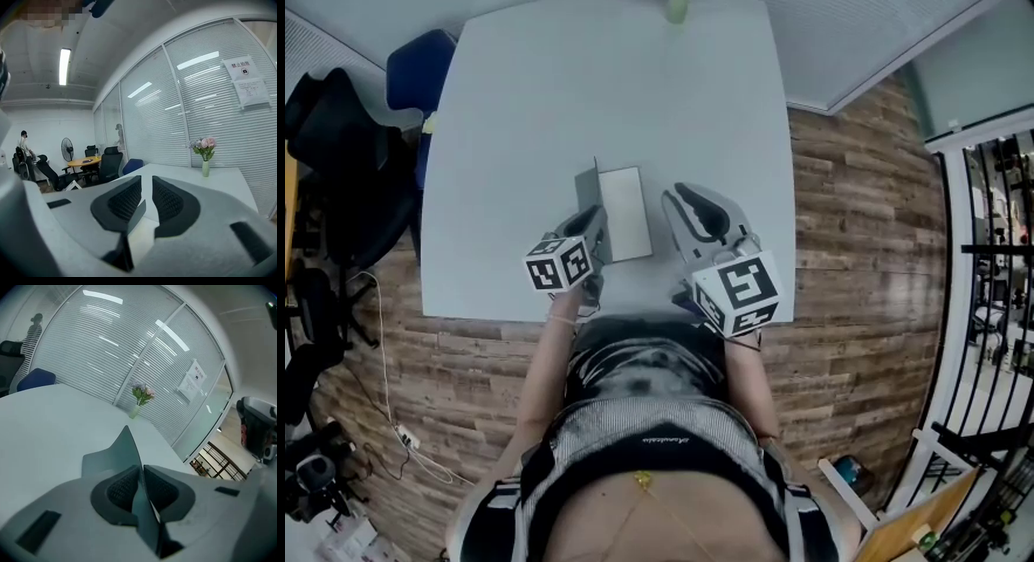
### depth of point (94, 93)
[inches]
about 115.6 in

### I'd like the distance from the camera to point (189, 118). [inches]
about 26.9 in

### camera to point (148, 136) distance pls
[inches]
about 43.0 in

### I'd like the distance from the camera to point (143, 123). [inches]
about 45.1 in

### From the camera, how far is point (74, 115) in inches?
about 111.6 in

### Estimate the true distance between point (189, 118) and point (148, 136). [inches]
about 22.2 in

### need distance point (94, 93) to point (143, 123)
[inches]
about 121.7 in

